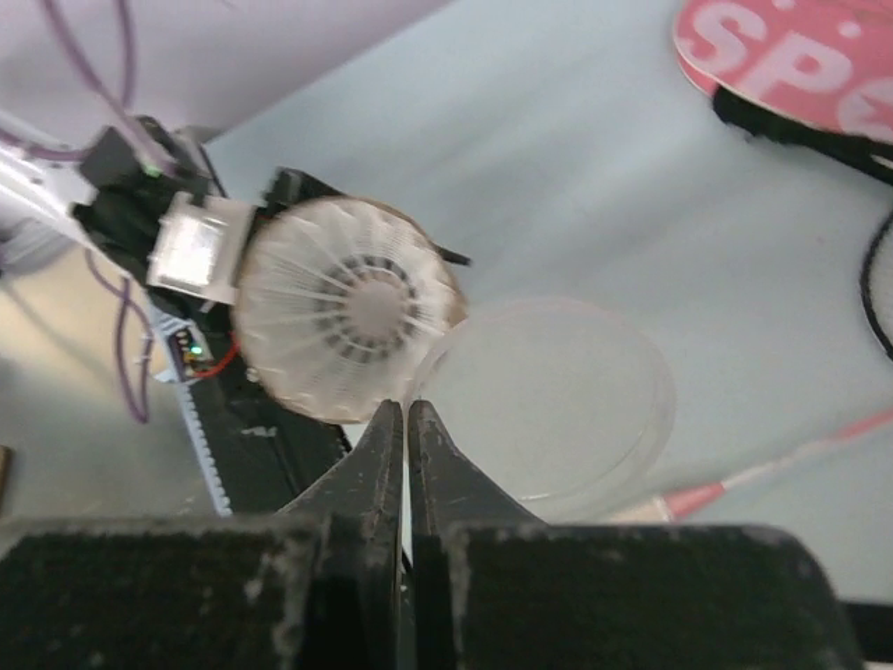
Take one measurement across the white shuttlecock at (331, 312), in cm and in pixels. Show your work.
Actual size ≈ 6.8 cm
Endpoints: (270, 392), (405, 217)
Size in pixels = √((405 - 270)² + (392 - 217)²) = 221 px
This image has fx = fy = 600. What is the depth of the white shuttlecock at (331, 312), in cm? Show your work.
Depth = focal length · actual size / size in pixels = 600 · 6.8 / 221 = 18.5 cm
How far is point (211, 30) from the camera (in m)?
0.711
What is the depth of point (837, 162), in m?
0.555
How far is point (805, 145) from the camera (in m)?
0.557
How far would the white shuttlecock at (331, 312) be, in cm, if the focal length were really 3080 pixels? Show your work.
Depth = focal length · actual size / size in pixels = 3080 · 6.8 / 221 = 94.8 cm
